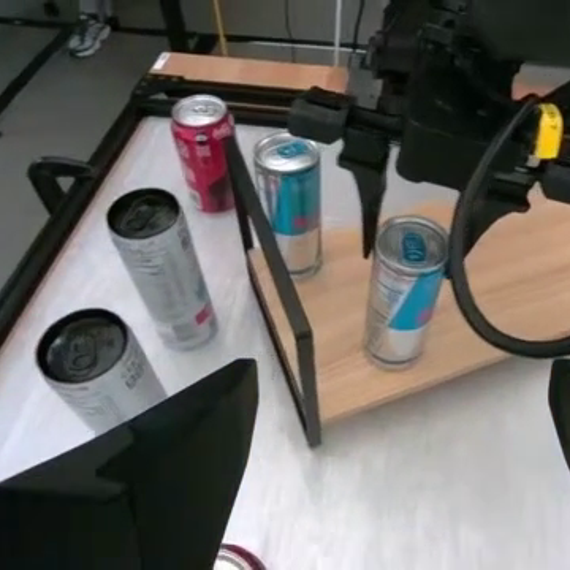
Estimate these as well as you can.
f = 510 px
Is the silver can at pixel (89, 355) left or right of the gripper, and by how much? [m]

left: 0.172 m

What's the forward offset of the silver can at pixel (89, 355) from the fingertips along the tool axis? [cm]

18.3 cm

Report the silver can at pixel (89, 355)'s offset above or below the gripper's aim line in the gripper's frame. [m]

down: 0.089 m

